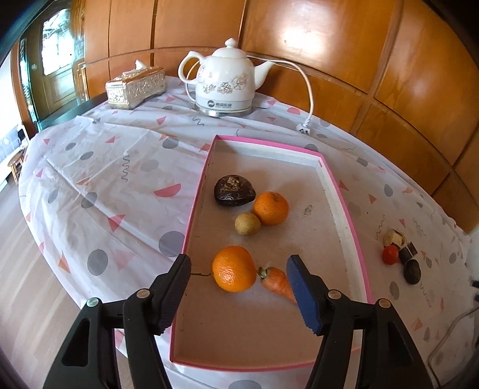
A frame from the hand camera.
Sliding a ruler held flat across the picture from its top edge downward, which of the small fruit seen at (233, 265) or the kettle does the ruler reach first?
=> the kettle
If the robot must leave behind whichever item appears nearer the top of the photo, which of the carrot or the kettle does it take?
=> the carrot
